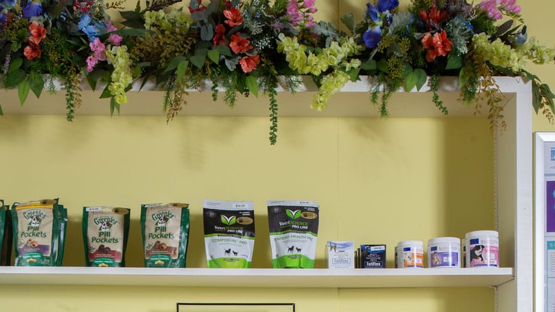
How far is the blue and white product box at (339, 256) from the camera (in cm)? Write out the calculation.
Opposite edges: (340, 241), (340, 269)
Actual span ≈ 8.2 cm
Span in pixels = 269 - 241 = 28 px
Focal length ≈ 780 px
Distance = focal length * actual span / span in pixels = 780 * 8.2 / 28 = 228.4 cm
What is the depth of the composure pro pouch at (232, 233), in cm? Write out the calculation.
Opposite edges: (229, 201), (229, 268)
Actual span ≈ 19.9 cm
Span in pixels = 268 - 201 = 67 px
Distance = focal length * actual span / span in pixels = 780 * 19.9 / 67 = 231.7 cm
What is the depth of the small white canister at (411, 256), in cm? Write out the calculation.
Opposite edges: (394, 253), (423, 253)
Actual span ≈ 8.4 cm
Span in pixels = 423 - 394 = 29 px
Distance = focal length * actual span / span in pixels = 780 * 8.4 / 29 = 225.9 cm
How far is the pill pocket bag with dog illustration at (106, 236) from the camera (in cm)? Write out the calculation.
Opposite edges: (106, 206), (106, 267)
Actual span ≈ 18.0 cm
Span in pixels = 267 - 206 = 61 px
Distance = focal length * actual span / span in pixels = 780 * 18.0 / 61 = 230.2 cm
